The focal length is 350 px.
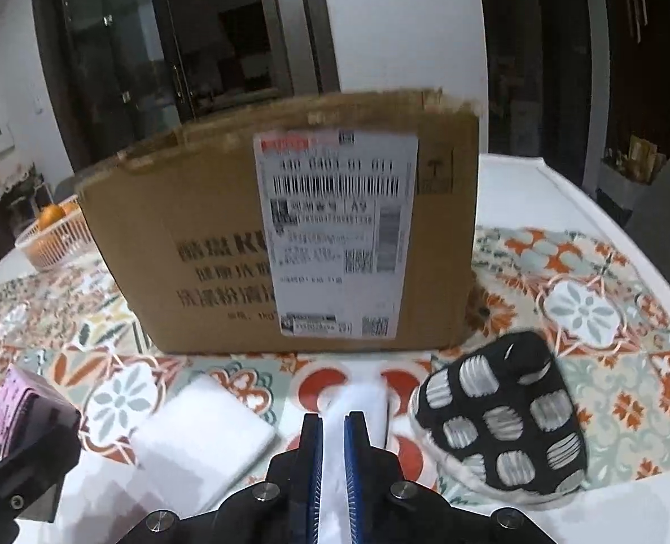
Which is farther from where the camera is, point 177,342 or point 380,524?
point 177,342

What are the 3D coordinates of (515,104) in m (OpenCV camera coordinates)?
(1.691, -1.682, 2.740)

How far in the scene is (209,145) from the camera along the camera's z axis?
5.95 inches

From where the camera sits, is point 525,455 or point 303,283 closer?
point 525,455

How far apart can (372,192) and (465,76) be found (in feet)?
4.366

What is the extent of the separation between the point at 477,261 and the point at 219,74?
395.7cm

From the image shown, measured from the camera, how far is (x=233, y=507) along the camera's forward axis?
0.063 m

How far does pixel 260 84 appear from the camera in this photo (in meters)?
3.275

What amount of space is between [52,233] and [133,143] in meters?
1.443

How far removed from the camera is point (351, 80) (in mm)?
1236

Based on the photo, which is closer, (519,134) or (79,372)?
(79,372)

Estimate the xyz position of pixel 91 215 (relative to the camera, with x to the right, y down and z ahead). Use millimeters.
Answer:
(-148, -42, 175)

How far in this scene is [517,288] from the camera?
0.865 feet

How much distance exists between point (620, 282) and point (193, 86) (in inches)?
164.86

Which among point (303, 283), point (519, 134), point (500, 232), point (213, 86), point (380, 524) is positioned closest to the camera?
point (380, 524)

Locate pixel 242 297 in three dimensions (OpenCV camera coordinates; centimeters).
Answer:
(-5.6, 1.4, 20.4)

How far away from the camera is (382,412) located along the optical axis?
0.182m

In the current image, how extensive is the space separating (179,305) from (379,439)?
15.1 cm

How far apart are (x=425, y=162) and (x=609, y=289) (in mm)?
240

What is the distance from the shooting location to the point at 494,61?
2.799 meters

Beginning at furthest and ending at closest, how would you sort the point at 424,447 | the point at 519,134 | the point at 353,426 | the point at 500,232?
the point at 519,134 > the point at 500,232 > the point at 424,447 > the point at 353,426

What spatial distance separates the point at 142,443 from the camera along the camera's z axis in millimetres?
181

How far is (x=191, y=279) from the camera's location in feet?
0.653
